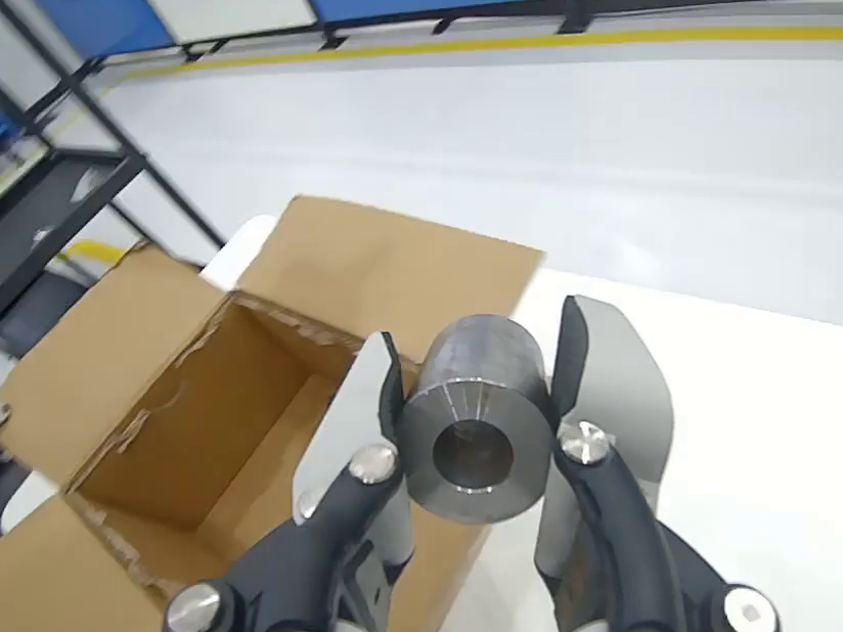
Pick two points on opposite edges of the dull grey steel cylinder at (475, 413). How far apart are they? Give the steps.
Real size ≈ 5.2 cm
Edge pixels: (475, 315), (475, 523)
Size in pixels = 523 − 315 = 208 px
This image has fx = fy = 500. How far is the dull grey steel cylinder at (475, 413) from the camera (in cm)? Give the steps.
Depth = focal length × real size ÷ size in pixels = 500 × 5.2 ÷ 208 = 12.5 cm
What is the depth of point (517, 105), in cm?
193.2
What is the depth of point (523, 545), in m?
0.433
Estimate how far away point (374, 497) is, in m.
0.085
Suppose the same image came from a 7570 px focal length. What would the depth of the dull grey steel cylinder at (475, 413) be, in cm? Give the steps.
Depth = focal length × real size ÷ size in pixels = 7570 × 5.2 ÷ 208 = 189.2 cm
